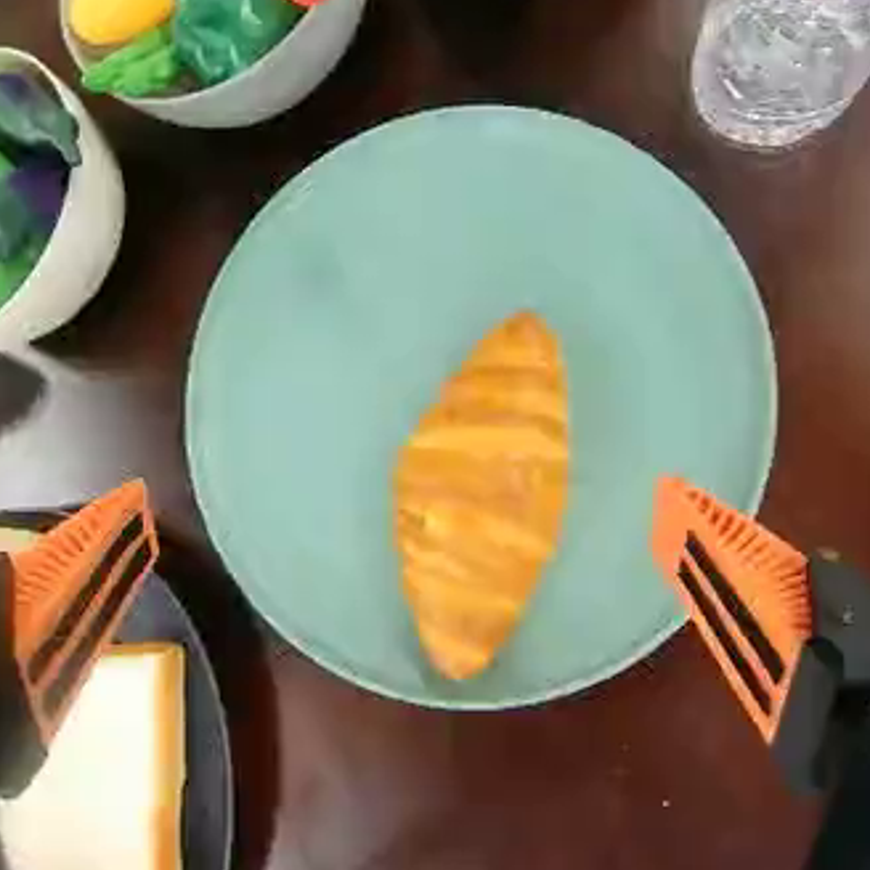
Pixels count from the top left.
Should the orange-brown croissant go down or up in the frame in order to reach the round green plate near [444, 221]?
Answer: up
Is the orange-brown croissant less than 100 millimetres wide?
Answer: yes
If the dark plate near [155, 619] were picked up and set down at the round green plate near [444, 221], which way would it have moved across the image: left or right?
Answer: right
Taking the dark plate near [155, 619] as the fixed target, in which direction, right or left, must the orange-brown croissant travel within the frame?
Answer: left
